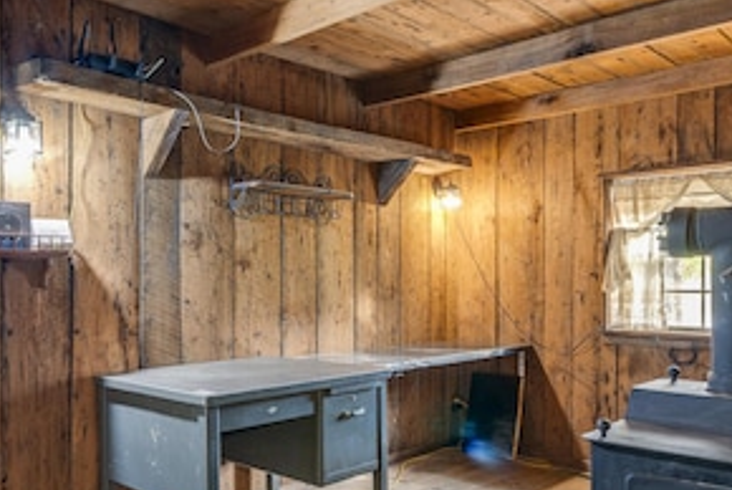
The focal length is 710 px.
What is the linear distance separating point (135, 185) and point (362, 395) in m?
1.34

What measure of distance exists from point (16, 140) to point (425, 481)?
2.88 m

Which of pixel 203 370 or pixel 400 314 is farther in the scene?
pixel 400 314

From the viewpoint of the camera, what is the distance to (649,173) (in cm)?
438

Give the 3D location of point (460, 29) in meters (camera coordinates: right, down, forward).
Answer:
(0.41, -1.02, 3.61)

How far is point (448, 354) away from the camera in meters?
3.97

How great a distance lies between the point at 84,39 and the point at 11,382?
1377 mm

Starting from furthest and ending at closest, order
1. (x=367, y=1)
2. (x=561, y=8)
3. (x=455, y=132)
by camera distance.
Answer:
(x=455, y=132) → (x=561, y=8) → (x=367, y=1)

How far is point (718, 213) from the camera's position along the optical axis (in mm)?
2443

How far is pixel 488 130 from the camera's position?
4962mm

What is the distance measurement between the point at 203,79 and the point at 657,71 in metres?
2.47

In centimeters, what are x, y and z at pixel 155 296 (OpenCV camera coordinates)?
(-96, 23, 307)

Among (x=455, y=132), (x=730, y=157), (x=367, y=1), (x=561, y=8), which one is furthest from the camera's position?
(x=455, y=132)

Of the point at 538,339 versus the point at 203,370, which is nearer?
the point at 203,370

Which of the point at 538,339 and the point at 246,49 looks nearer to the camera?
the point at 246,49

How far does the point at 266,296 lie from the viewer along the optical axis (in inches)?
144

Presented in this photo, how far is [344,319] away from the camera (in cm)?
415

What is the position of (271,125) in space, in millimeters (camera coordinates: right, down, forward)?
(-482, -579, 3479)

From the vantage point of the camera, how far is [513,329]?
4.79m

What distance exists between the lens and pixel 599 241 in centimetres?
452

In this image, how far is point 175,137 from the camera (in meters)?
3.11

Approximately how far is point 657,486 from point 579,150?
9.14 feet

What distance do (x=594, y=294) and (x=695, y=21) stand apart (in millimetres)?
1708
